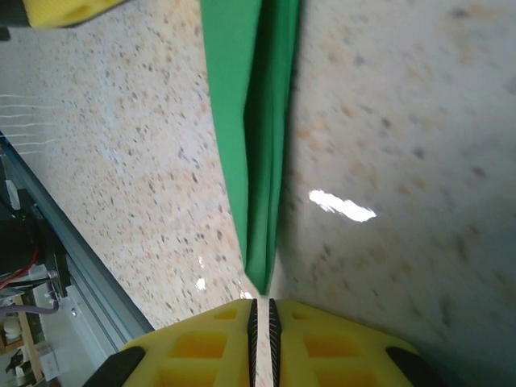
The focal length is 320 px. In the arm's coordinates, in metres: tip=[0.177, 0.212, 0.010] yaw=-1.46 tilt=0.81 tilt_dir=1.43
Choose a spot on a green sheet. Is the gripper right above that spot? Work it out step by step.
Green sheet: pixel (250, 34)
Spot straight below the gripper: (273, 308)
Error right in the image ≈ -0.004 m
Error up in the image ≈ 0.076 m
Image right, in the arm's axes = (cos(yaw), sin(yaw)) = (cos(-1.46), sin(-1.46)) = (0.111, -0.994)
Image up, in the arm's axes = (-sin(yaw), cos(yaw)) = (0.994, 0.111)
Move = error right × image right + error up × image up = -0.004 × (0.111, -0.994) + 0.076 × (0.994, 0.111) = (0.075, 0.012) m
Target = tip + move = (0.177, 0.212) + (0.075, 0.012) = (0.252, 0.224) m
Distance to move = √(0.075² + 0.012²) = 0.076 m
Lined up (within 0.02 m)? 0.076 ≥ 0.02, so no
